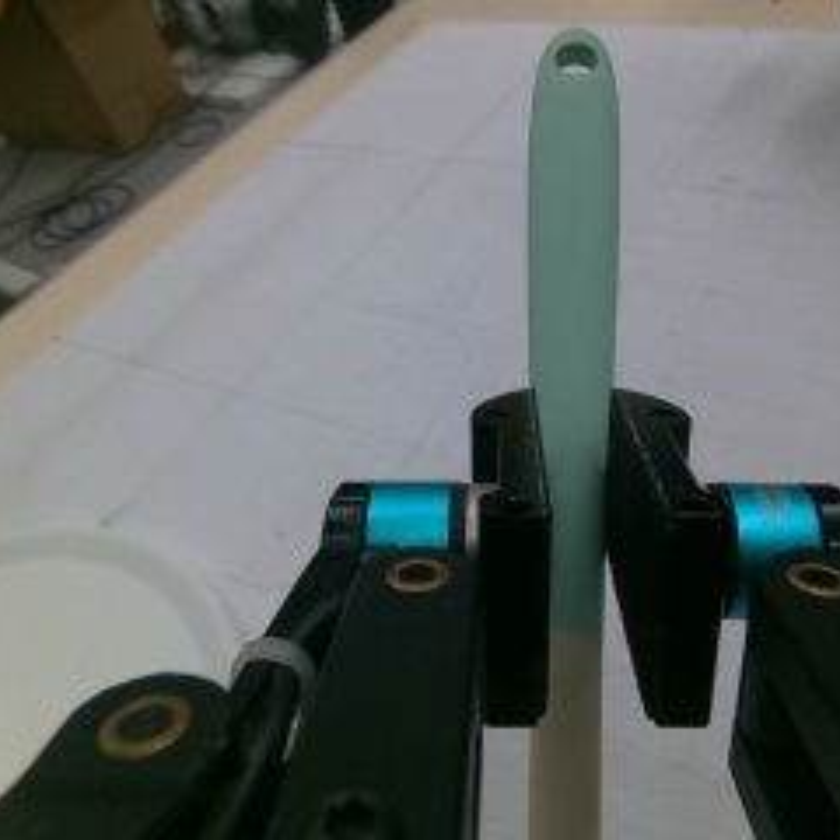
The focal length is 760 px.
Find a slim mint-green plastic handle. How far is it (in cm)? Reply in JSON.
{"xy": [568, 215], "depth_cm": 11.0}
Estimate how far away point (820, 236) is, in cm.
35.3
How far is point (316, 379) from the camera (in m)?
0.344
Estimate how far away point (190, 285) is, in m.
0.412
